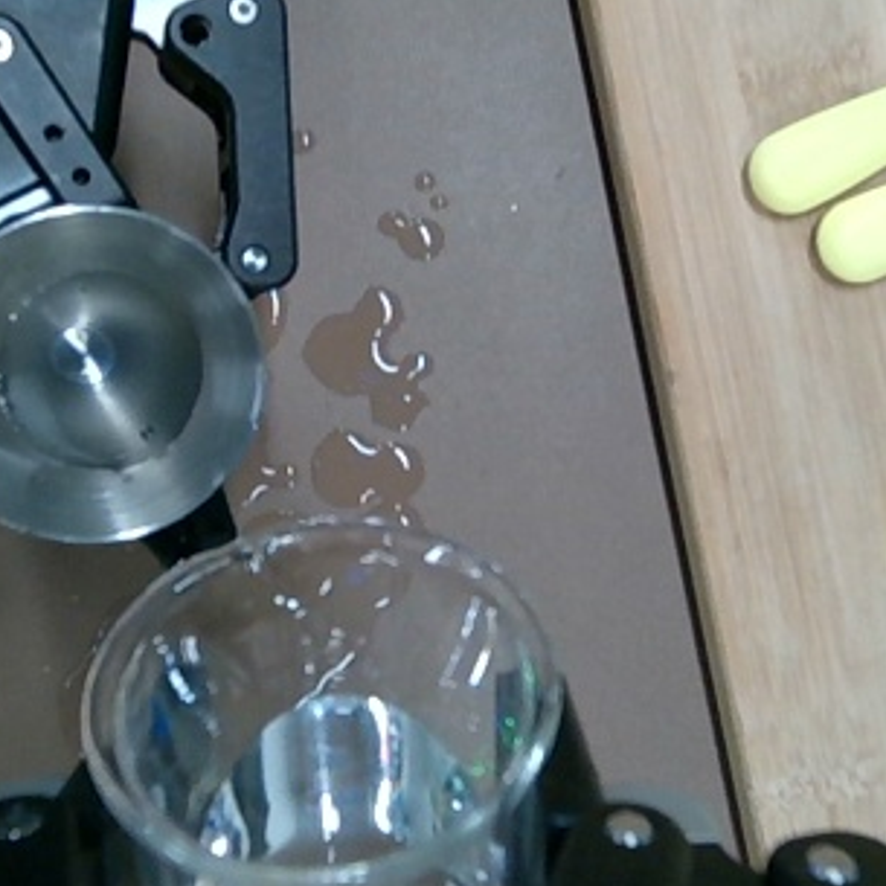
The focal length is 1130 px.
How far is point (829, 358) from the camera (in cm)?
29.3
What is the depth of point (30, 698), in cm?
29.4
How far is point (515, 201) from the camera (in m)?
0.31
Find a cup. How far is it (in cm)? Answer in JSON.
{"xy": [326, 701], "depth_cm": 14.3}
